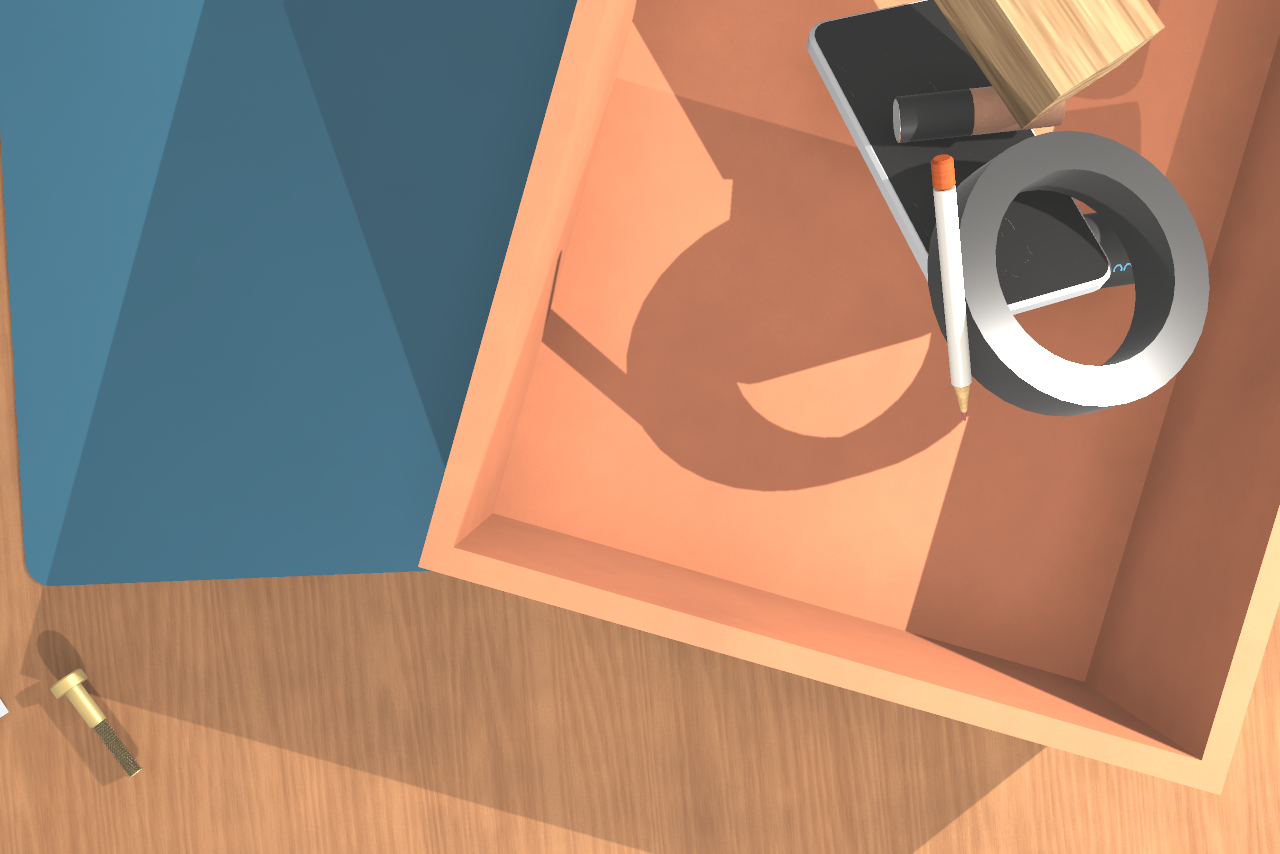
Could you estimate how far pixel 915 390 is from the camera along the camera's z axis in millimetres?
555

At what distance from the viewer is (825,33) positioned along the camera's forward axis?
20.68 inches

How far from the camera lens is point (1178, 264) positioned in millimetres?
471

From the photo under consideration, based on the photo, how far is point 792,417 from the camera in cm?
55.5

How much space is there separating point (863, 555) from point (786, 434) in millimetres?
65

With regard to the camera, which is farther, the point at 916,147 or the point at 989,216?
the point at 916,147

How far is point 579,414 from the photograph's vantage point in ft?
1.82

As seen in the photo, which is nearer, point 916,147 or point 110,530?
point 916,147

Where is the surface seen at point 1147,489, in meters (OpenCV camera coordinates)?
(0.227, 0.028, 0.551)

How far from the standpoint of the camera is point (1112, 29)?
0.45m

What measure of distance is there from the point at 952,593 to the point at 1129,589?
75 millimetres

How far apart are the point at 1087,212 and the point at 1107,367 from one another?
4.87 inches

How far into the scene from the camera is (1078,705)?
48.7 centimetres

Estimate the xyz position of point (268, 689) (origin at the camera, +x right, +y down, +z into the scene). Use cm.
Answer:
(-17.0, 12.0, 56.4)

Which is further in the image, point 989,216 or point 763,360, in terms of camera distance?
point 763,360

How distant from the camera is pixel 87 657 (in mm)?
563

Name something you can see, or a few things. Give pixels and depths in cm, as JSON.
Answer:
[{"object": "battery", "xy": [959, 115], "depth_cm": 48.8}]

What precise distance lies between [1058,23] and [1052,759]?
324mm
